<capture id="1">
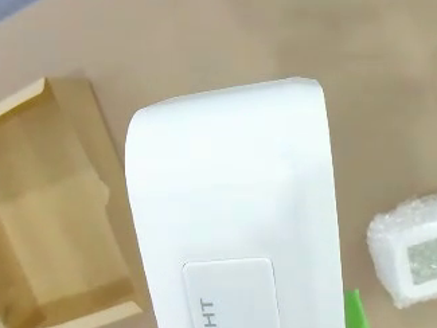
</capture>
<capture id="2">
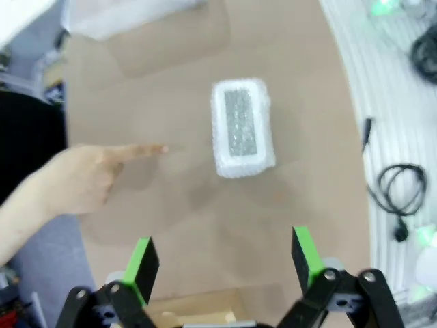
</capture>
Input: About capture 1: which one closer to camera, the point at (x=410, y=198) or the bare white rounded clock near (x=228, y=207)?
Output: the bare white rounded clock near (x=228, y=207)
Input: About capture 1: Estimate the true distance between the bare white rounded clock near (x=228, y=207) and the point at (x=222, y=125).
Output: 1.7 cm
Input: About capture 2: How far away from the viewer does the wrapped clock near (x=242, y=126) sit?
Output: 36.6 cm
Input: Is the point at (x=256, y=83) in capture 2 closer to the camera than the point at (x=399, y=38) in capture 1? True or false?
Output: true
